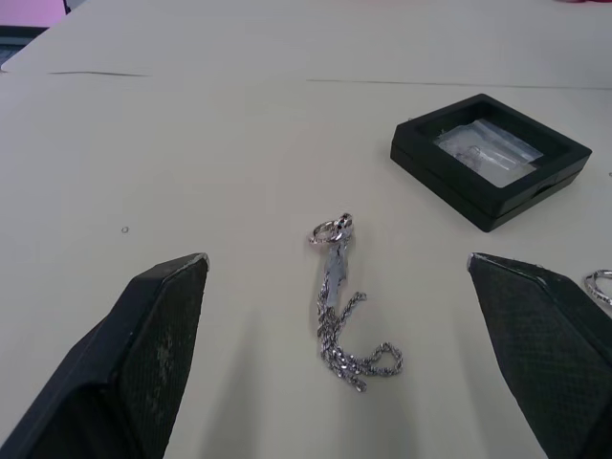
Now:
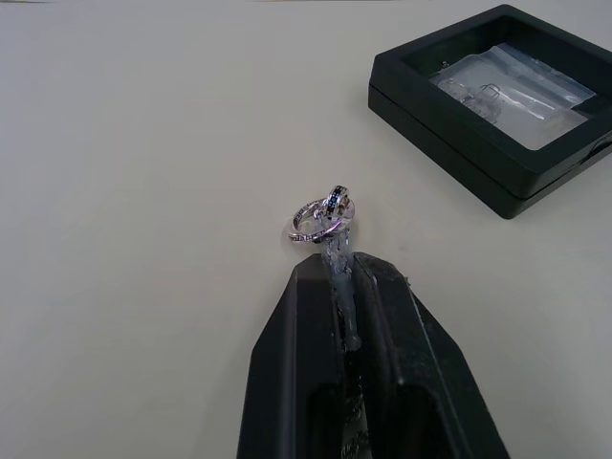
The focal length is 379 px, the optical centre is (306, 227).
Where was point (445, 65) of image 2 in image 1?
[442, 132]
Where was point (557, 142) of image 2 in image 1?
[515, 183]
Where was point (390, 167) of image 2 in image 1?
[407, 198]
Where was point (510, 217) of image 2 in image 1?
[488, 230]
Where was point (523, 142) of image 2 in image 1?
[494, 183]
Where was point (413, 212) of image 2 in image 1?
[424, 226]
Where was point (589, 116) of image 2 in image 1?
[538, 167]
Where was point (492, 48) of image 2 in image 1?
[475, 121]
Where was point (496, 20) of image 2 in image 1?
[477, 104]
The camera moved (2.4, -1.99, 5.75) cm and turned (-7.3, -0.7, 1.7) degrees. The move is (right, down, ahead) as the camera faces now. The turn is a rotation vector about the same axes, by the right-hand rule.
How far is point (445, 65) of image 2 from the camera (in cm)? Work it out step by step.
Same point in image 1: (442, 132)
Lens distortion: small
Without the rotation = (442, 132) rotated by (7.3, 0.7, -1.7) degrees = (449, 74)
Parallax in y = 74 - 65 = 9 px, too small to triangulate
Depth by eye ~ 14.5 cm
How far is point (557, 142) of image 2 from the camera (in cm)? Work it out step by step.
Same point in image 1: (515, 183)
Lens distortion: small
Without the rotation = (515, 183) rotated by (7.3, 0.7, -1.7) degrees = (524, 126)
Parallax in x = 524 - 557 = -33 px
Pixels from centre = 524 - 306 = 218 px
Depth = (focal length * move right - pixels from centre * move ahead) / parallax = (379 * 2.4 - 218 * 5.75) / (-33) = (909.6 - 1253.5) / (-33) = -343.9 / (-33) = 10.4 cm
